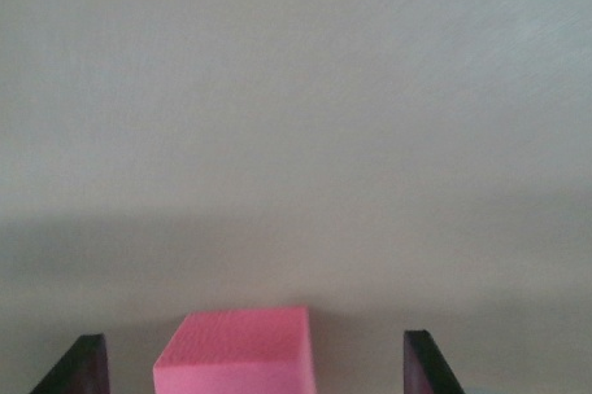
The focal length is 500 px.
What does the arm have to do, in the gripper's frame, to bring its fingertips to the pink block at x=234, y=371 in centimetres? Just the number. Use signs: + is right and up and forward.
-1.1, -2.6, 2.5
